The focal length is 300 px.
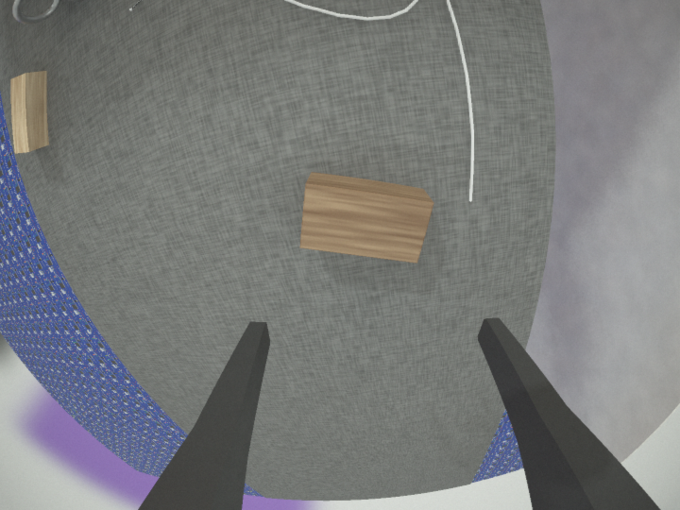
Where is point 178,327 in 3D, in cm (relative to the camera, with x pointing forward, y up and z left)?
(39.8, -10.7, 24.1)

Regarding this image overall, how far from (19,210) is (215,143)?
218.0 centimetres

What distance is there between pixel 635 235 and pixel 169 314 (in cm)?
81.3

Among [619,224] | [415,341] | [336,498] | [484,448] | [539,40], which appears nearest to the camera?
[539,40]

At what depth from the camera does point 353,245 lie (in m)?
0.27

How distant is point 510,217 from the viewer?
301 mm

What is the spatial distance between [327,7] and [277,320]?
35.9 centimetres

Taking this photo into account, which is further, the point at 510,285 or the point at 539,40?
the point at 510,285

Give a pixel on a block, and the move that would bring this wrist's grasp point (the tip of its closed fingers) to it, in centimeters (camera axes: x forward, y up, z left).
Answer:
[365,217], offset (14.7, 6.2, -0.6)

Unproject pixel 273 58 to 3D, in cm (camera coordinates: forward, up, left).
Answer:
(23.2, 18.0, 6.1)

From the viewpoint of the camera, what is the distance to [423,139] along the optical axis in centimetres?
26.6

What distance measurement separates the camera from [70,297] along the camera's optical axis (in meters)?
1.48

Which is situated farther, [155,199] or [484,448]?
[484,448]

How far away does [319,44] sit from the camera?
0.23 m

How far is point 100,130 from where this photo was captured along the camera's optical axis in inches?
10.12

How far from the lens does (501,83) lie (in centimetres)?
23.2

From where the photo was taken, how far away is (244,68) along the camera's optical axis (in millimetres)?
236

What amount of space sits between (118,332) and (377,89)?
53.7 cm
